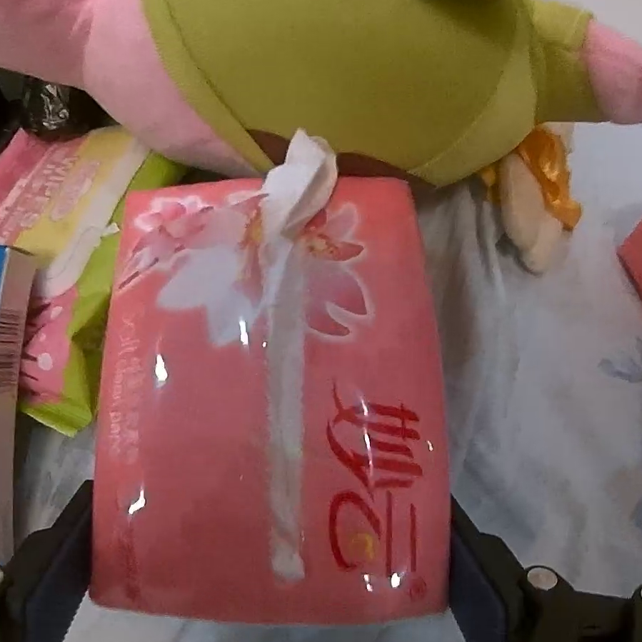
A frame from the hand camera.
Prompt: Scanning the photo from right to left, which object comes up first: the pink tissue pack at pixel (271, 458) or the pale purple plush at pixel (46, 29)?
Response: the pink tissue pack

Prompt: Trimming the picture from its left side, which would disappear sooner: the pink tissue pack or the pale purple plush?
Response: the pale purple plush

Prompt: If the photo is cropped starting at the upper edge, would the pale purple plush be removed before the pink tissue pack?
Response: yes

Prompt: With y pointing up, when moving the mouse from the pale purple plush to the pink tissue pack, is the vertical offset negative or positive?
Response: negative

